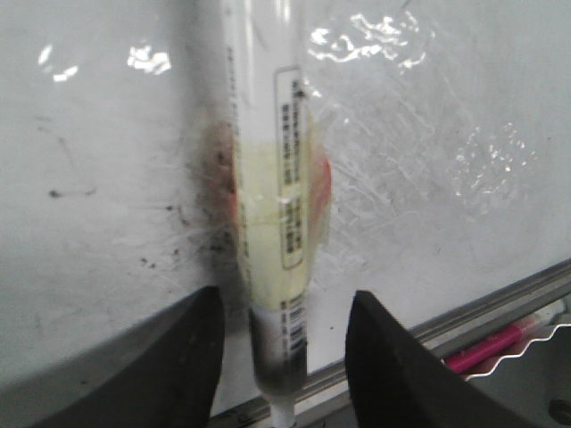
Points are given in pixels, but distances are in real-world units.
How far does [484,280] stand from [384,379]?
135 millimetres

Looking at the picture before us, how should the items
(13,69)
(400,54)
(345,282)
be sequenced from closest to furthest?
(13,69), (400,54), (345,282)

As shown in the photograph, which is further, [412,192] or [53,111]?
[412,192]

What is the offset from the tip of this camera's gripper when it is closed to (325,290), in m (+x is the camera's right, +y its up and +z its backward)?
(0.013, 0.001, -0.032)

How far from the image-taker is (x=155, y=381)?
0.07 meters

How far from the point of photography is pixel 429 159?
0.500ft

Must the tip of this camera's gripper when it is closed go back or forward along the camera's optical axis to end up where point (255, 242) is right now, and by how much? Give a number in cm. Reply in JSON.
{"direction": "back", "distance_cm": 2.5}

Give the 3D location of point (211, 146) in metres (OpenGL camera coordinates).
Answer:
(-0.019, 0.012, -0.110)

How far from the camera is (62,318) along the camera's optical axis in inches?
4.14

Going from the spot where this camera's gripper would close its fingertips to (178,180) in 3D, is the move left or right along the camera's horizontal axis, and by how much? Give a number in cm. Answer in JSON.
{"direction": "left", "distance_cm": 2.6}

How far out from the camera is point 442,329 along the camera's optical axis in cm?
18.9

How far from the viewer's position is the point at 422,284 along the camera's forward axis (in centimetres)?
17.5

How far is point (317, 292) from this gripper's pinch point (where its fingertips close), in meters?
0.03

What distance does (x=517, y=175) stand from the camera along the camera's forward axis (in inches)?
7.20

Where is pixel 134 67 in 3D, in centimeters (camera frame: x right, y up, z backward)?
(-3.3, 2.8, -9.5)

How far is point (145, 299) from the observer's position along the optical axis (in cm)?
11.5

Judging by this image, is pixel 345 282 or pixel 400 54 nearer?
pixel 400 54

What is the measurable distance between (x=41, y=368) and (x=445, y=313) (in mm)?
152

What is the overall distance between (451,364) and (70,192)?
0.17 meters

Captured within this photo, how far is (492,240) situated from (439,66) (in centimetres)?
8.7

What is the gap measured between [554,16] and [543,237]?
4.02 inches

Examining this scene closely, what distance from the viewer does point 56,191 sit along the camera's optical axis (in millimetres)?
95

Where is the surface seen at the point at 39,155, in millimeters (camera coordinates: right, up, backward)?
(-51, 8, -91)

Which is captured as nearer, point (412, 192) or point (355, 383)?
point (355, 383)

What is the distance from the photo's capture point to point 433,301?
0.599 ft

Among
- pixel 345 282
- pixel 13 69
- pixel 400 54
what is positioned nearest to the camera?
pixel 13 69

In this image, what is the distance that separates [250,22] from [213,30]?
31 mm
